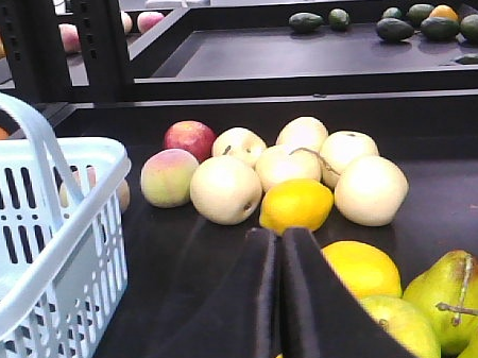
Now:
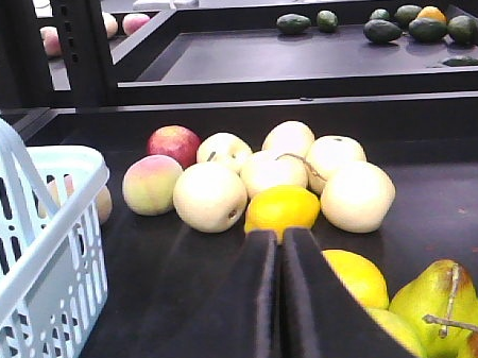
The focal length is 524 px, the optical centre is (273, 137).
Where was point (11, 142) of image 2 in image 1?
[42, 131]
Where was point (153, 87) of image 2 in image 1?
[168, 83]
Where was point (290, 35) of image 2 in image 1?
[302, 33]
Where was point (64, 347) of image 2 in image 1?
[87, 332]
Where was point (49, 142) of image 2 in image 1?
[71, 134]
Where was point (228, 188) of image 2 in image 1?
[244, 181]
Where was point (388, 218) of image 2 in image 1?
[401, 212]
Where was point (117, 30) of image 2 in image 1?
[131, 27]
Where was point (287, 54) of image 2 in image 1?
[300, 52]
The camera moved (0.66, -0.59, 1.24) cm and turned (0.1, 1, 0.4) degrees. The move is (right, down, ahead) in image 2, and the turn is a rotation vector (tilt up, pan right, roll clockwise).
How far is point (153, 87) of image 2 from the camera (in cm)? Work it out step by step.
Match in image 1: (168, 83)
Lens distortion: small
Corrected for the turn = (168, 83) rotated by (-0.1, -1, -0.4) degrees = (158, 84)
Shift in x = 158 - 153 = 5 px, too small to triangulate
Depth by eye ≈ 92.2 cm
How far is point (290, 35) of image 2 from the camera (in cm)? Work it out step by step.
Match in image 1: (302, 33)
Lens distortion: small
Corrected for the turn = (302, 33) rotated by (-0.1, -1, -0.4) degrees = (292, 34)
Shift in x = 292 - 290 = 2 px, too small to triangulate
Depth by eye ≈ 149.7 cm
